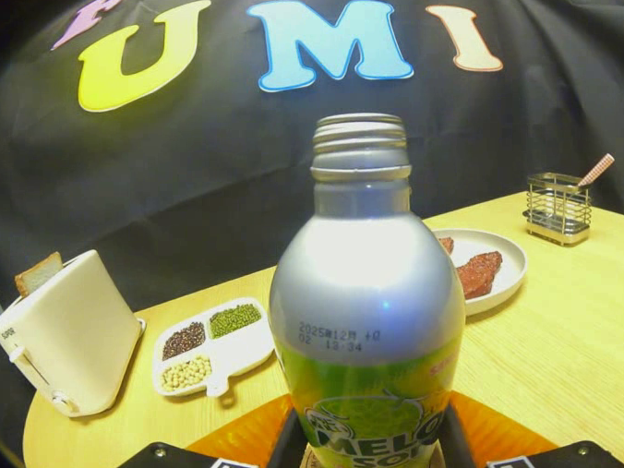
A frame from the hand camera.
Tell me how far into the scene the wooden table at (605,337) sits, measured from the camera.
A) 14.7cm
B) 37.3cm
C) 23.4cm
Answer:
A)
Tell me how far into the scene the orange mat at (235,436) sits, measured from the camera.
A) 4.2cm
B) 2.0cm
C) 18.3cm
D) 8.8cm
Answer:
D)
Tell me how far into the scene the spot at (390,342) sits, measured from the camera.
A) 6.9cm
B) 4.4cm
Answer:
A)
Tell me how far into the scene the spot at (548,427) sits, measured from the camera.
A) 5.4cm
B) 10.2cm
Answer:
B)
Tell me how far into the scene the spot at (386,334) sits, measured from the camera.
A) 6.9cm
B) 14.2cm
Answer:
A)
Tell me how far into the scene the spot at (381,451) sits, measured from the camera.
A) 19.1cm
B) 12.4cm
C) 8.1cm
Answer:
C)
